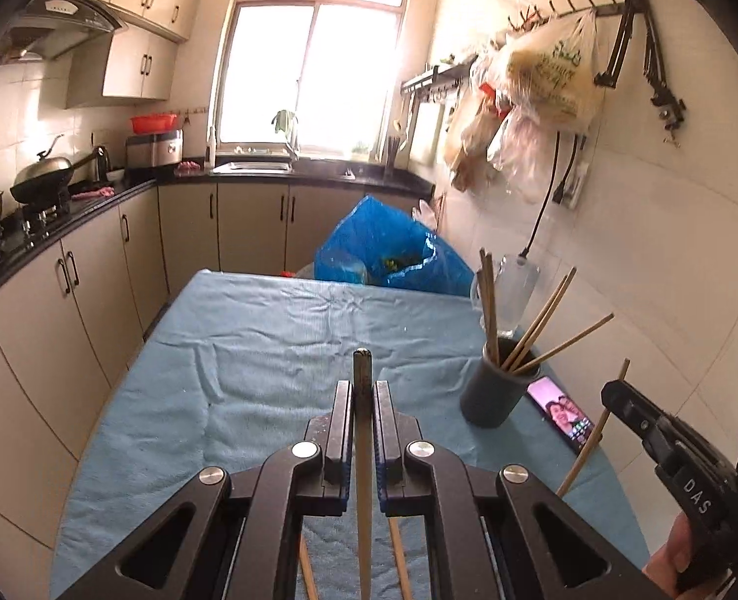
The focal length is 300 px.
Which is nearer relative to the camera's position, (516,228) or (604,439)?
(604,439)

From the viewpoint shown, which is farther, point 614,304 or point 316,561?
point 614,304

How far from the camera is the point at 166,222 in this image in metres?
1.321

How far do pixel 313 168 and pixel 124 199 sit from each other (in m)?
0.939

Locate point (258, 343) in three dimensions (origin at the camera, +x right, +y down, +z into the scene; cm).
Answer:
(-16.6, 6.4, 43.2)

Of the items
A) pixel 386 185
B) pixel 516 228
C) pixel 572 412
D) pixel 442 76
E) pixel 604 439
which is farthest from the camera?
pixel 386 185

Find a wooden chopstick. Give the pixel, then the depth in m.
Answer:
[362, 376], 0.116 m

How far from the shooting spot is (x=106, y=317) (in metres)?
0.902

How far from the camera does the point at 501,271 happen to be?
0.540 meters

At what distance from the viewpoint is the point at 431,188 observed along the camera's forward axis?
1.475 metres

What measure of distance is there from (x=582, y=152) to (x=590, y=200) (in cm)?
12.6

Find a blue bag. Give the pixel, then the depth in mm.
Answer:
[391,253], 909 mm

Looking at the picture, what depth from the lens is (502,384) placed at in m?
0.326

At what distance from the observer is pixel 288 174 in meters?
1.371

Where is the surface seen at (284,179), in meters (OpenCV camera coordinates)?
(-0.401, -0.582, 1.339)

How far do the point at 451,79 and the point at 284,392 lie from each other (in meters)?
1.476

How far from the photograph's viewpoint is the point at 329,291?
1.959 ft

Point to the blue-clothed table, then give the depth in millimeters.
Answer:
[267, 337], 448 millimeters

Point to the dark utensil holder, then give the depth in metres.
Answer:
(493, 391), 0.338 metres

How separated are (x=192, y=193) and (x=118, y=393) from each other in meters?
1.324

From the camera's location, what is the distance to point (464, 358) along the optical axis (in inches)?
19.17
